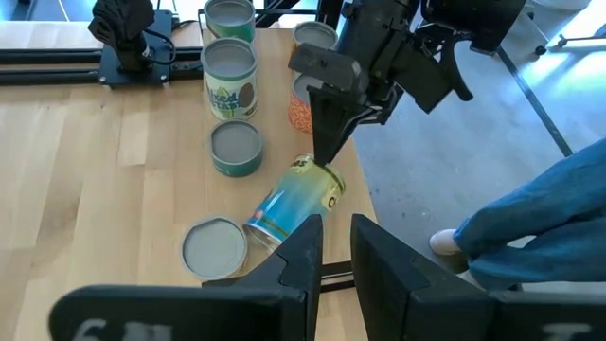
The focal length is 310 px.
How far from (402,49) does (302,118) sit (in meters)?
0.164

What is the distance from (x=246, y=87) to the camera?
1.204 ft

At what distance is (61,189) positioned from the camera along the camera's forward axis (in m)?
0.486

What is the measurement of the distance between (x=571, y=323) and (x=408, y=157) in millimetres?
1546

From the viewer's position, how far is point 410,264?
68 mm

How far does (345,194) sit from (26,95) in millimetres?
620

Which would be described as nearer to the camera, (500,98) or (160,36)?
(160,36)

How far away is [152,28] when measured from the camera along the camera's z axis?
63.9cm

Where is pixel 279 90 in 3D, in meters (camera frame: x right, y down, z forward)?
(-0.038, -0.122, 0.452)

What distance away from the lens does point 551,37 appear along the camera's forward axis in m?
2.137

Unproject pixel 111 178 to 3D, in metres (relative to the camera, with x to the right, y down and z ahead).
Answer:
(-0.323, 0.008, 0.506)

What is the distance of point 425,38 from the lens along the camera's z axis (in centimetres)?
26.6

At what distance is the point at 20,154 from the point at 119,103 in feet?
0.575

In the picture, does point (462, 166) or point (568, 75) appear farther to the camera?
point (568, 75)

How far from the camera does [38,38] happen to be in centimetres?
62.6

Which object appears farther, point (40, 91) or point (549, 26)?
point (549, 26)

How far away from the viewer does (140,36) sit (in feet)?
1.800

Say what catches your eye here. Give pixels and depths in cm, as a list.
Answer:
- red-labelled can [301, 106]: 38.4 cm
